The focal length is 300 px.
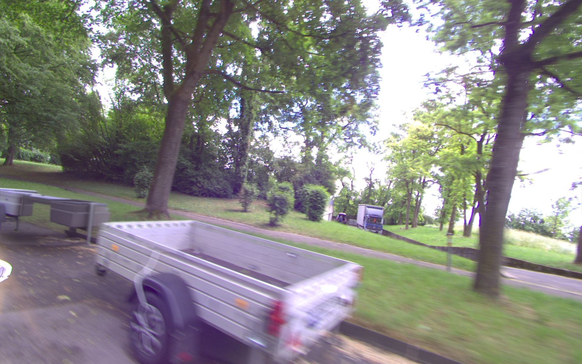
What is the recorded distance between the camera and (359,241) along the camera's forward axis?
11071mm

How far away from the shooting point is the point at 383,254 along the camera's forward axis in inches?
359

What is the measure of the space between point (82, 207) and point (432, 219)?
62.1m

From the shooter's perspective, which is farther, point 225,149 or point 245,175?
point 225,149

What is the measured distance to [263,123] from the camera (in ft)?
84.6

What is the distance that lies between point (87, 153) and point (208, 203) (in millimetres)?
11460

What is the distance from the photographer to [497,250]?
4.68 m

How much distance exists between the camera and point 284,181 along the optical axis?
23.3 meters

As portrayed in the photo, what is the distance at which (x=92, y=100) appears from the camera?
1755cm

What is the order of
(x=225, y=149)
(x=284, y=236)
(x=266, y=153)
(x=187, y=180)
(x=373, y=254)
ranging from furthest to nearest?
(x=225, y=149) → (x=266, y=153) → (x=187, y=180) → (x=284, y=236) → (x=373, y=254)

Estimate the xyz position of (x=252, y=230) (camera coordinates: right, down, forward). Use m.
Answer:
(-1.46, 1.41, 10.94)

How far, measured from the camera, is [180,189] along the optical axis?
69.5 feet

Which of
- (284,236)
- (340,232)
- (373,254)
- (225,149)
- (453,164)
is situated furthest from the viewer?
(225,149)

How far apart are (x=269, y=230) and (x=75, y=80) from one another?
1465cm

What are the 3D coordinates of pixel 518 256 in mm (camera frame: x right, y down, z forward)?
(11238, 3169, 14835)

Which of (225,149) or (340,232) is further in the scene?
(225,149)

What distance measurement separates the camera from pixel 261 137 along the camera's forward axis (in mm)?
25014

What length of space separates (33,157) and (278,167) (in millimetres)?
41030

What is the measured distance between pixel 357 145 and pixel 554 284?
64.3 ft

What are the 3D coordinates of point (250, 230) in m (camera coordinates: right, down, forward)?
(-1.51, 1.42, 10.81)

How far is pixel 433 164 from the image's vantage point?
67.8ft

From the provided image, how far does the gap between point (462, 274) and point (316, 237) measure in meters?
5.00

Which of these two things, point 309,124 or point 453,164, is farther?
point 453,164
